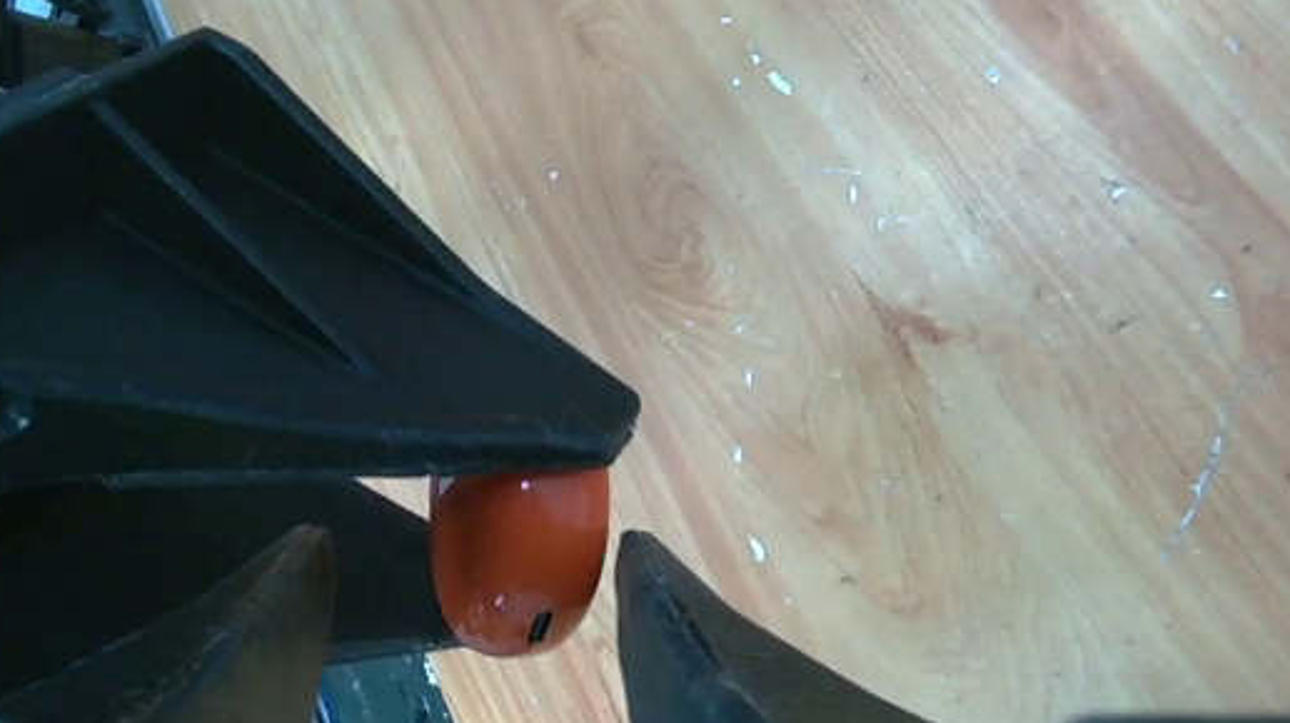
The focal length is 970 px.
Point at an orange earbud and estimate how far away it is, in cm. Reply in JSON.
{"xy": [517, 539], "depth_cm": 13.4}
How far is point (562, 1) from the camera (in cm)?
30.7
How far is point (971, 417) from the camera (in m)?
0.227
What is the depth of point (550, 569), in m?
0.135
